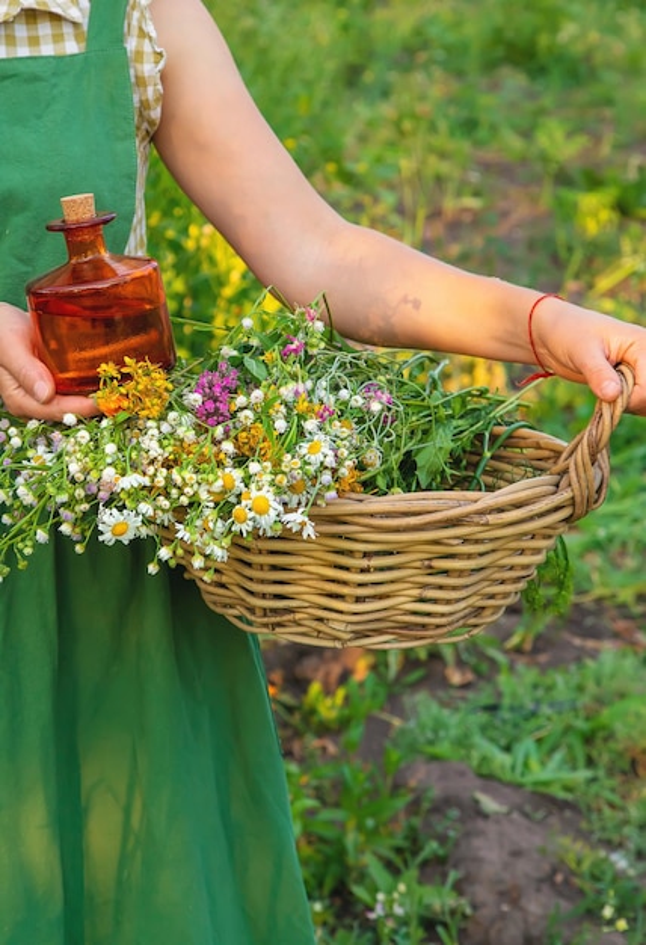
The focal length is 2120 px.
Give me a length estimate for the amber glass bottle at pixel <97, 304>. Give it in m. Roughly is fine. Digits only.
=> 0.13
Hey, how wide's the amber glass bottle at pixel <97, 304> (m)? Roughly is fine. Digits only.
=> 0.09
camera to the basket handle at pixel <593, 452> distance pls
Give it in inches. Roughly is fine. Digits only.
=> 55
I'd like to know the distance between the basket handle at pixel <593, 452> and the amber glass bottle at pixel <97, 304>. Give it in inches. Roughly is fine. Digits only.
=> 13
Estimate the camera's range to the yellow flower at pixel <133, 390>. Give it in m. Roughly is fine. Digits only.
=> 1.35
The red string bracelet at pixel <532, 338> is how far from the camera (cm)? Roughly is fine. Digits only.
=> 150
